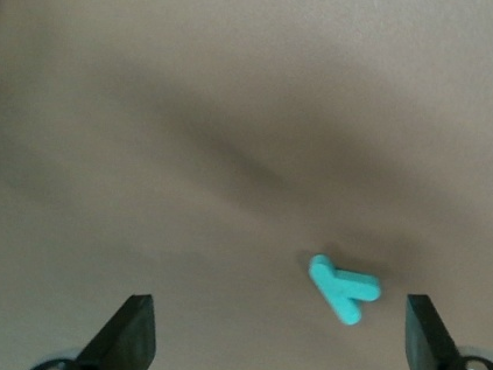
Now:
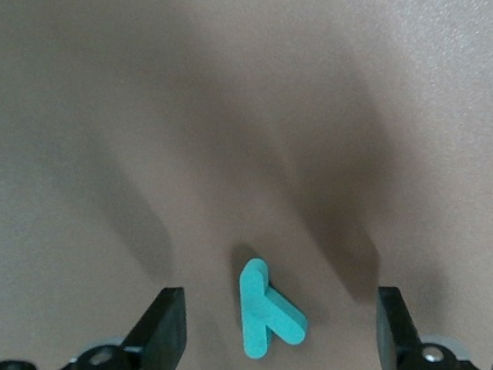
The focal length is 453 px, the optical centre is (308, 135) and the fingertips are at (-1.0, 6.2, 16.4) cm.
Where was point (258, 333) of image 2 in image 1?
[344, 305]
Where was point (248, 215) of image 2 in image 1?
[298, 223]
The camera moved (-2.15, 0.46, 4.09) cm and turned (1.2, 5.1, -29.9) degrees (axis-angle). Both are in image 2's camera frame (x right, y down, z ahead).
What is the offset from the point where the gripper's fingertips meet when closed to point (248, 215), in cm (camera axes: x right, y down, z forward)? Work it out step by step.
Same point in image 1: (298, 223)
Lens distortion: small
Without the rotation = (298, 223) rotated by (-1.2, -5.1, 29.9) degrees = (213, 206)
Parallax in x = 213 − 248 = -35 px
Pixels from centre = 213 − 308 = -95 px
Depth = (focal length × move right − pixels from centre × move ahead) / parallax = (453 × (-2.15) − (-95) × 4.09) / (-35) = (-973.95 − (-388.55)) / (-35) = -585.4 / (-35) = 16.7 cm
Right of the camera = (x − centre x) × depth / focal length = (248 − 308) × 16.7 / 453 = -2.2 cm
Down from the camera = (y − centre y) × depth / focal length = (215 − 135) × 16.7 / 453 = 2.9 cm
From the fingertips = (right, down, depth) − fingertips = (-2.2, 2.9, 16.7) − (-1.0, 6.2, 16.4) = (-1.2, -3.3, 0.3) cm
If I closed now, would that point be between the fingertips? no
